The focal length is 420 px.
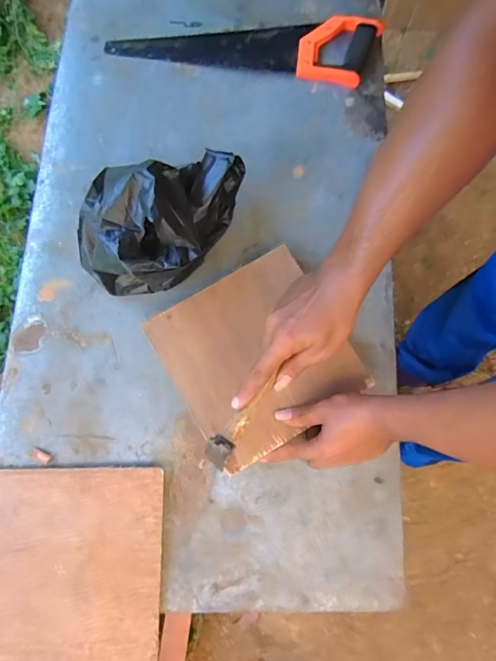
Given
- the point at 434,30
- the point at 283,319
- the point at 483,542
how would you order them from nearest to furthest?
the point at 283,319
the point at 483,542
the point at 434,30

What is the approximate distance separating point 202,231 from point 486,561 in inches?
42.88

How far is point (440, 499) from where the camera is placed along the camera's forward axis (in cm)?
109.2

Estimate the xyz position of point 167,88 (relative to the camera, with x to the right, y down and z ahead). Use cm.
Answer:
(-12.8, -38.5, 66.6)

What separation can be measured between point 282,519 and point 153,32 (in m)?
0.767

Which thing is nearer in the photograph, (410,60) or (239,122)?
(239,122)

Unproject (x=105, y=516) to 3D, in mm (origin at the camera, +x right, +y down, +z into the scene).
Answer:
(-172, 225, 508)

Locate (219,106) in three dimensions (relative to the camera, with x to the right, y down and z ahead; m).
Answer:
(-0.045, -0.356, 0.666)

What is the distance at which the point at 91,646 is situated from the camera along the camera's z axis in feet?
1.567

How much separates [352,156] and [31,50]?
4.071 feet

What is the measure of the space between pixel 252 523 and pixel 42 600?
10.11 inches

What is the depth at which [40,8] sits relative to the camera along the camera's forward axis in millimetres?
1391

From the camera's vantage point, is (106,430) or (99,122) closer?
(106,430)

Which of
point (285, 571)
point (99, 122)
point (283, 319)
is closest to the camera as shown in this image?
point (283, 319)

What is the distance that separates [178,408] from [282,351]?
19.6cm

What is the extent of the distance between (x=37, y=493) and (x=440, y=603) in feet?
3.279

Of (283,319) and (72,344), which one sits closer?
(283,319)

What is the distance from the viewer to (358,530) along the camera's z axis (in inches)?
20.83

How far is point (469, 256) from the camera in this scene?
1251 millimetres

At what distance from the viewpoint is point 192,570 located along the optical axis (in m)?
0.510

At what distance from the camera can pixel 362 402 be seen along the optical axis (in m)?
0.470

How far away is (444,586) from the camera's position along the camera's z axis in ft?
3.378

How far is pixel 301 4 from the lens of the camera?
2.291ft
